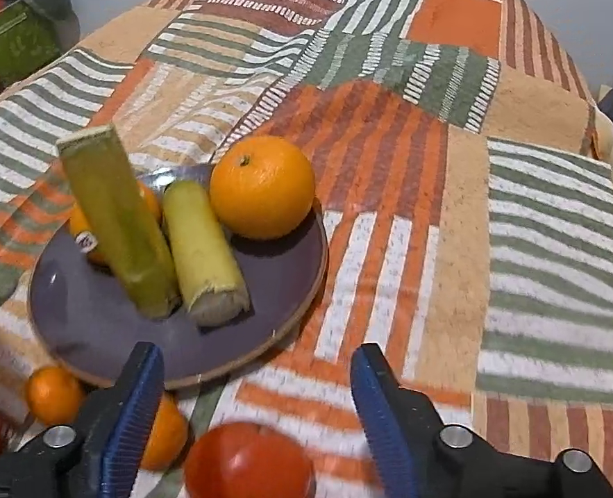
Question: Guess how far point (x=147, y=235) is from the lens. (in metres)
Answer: I'd estimate 0.222 metres.

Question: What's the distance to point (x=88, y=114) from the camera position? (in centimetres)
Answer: 41.7 centimetres, roughly.

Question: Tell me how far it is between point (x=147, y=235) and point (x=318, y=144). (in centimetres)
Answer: They're about 17.2 centimetres apart.

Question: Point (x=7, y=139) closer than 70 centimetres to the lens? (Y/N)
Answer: Y

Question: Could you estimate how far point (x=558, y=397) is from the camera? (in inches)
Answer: Estimated at 7.7 inches.

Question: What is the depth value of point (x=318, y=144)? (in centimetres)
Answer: Close to 34.2 centimetres.

